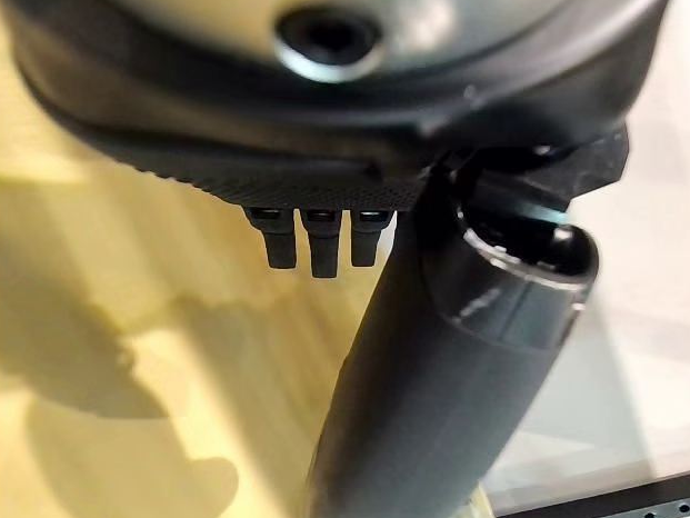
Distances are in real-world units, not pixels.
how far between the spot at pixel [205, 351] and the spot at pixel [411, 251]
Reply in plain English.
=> Just about 4.9 inches.
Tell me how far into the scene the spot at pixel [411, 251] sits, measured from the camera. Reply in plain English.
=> It's 2.5 inches away.
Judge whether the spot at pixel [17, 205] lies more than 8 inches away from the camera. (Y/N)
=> N
